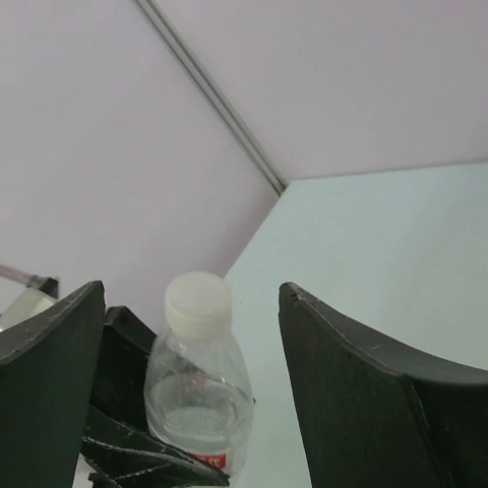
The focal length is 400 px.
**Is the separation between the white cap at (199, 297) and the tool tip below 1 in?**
No.

